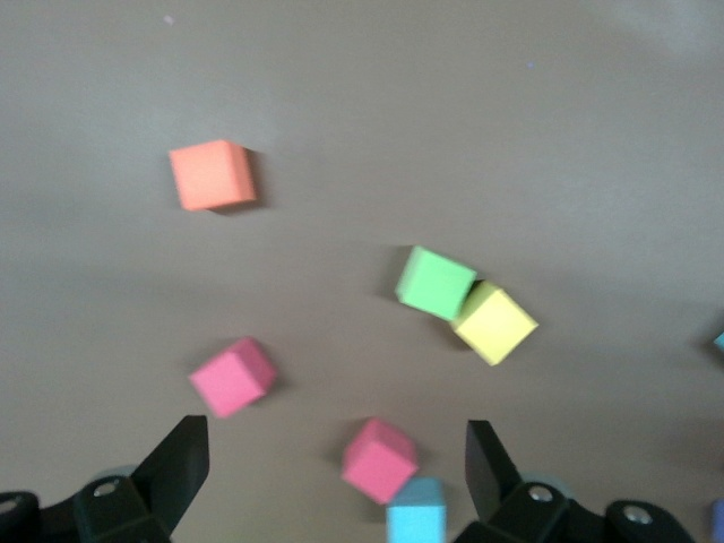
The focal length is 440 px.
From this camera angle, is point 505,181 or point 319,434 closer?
point 505,181

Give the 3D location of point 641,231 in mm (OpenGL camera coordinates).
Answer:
(324, 53, -510)

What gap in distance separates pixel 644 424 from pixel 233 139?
0.613 meters

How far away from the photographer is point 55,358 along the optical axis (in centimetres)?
55.6

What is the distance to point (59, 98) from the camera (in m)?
0.503

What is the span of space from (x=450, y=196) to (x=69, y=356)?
1.700 ft

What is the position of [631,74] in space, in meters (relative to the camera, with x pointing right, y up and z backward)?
(0.295, 0.224, -0.482)

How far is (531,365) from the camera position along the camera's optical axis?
540 mm

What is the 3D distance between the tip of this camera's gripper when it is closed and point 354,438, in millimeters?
425

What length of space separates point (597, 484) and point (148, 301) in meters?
0.618

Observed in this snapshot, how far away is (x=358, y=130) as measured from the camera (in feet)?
1.639

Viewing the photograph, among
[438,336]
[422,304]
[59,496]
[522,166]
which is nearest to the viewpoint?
[422,304]

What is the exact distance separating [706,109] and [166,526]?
624mm

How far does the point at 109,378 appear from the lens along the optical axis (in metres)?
0.559

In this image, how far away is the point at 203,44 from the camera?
1.603 ft

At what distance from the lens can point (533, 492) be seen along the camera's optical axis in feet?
0.344

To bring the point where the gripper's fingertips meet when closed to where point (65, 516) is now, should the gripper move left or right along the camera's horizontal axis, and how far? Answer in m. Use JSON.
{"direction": "left", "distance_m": 0.060}

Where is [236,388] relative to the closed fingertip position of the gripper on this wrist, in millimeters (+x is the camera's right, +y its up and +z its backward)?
(-134, -64, -328)

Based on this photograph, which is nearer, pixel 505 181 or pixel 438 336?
pixel 505 181

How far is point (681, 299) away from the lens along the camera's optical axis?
52.2 centimetres

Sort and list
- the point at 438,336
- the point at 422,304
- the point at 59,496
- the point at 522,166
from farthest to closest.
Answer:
the point at 59,496 > the point at 438,336 > the point at 522,166 > the point at 422,304

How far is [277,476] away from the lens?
575mm

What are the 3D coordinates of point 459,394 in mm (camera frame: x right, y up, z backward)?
(118, -148, -549)

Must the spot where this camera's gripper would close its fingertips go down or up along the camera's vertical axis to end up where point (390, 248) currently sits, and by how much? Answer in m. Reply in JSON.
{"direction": "up", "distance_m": 0.095}

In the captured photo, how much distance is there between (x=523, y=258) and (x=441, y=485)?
1.026ft

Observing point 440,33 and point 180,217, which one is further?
point 180,217

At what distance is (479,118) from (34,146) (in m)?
0.520
